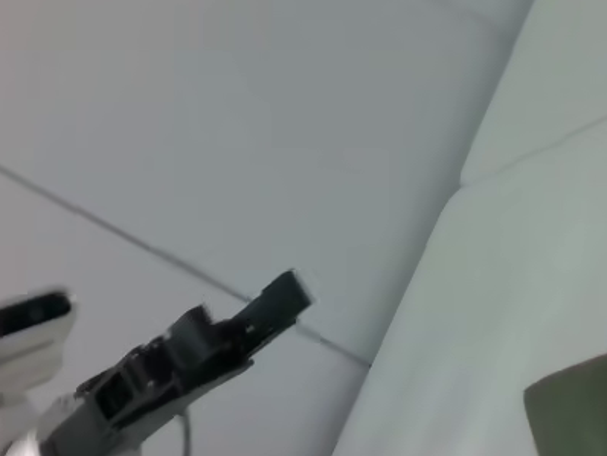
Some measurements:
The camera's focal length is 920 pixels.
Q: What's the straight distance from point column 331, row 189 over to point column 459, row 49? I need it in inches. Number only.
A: 8.5
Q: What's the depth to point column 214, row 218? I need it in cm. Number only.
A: 88.8
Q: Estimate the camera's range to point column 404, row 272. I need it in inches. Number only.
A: 37.2
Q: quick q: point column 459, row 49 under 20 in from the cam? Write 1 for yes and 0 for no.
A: 0
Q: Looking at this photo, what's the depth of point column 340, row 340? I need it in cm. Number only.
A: 91.7
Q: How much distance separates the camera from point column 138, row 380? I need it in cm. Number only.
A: 45.2
